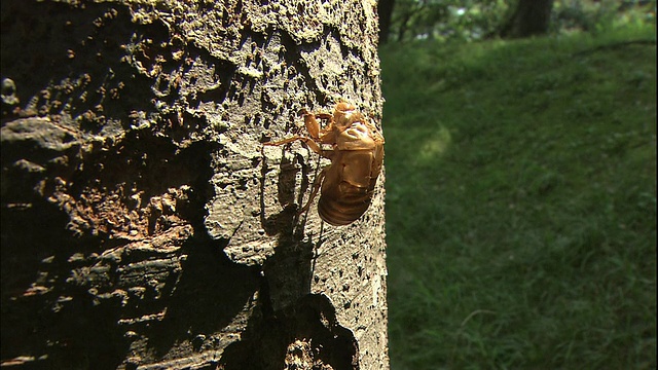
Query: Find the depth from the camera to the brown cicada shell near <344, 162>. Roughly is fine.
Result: Somewhere near 9 inches.
